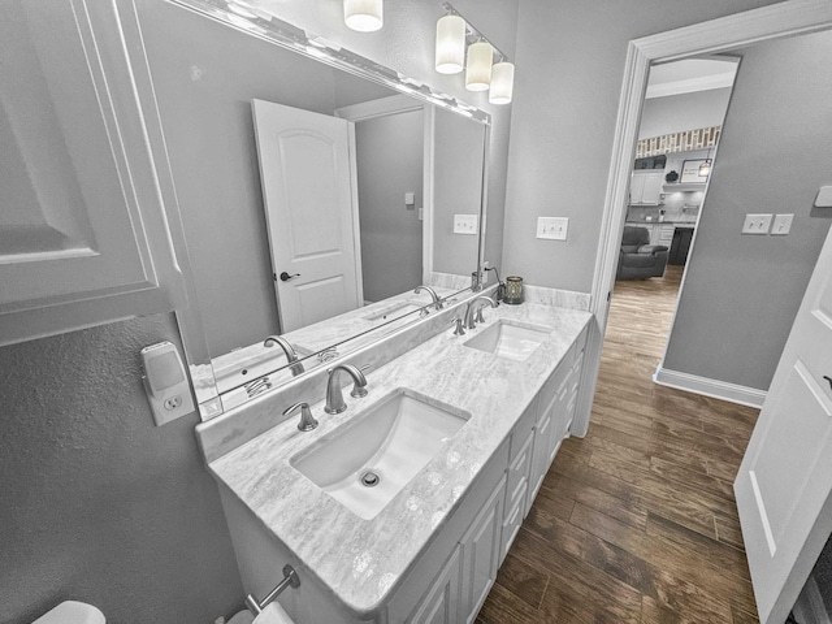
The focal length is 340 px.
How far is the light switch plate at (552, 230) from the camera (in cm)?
192.7
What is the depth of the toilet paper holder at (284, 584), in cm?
66.0
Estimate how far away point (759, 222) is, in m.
2.21
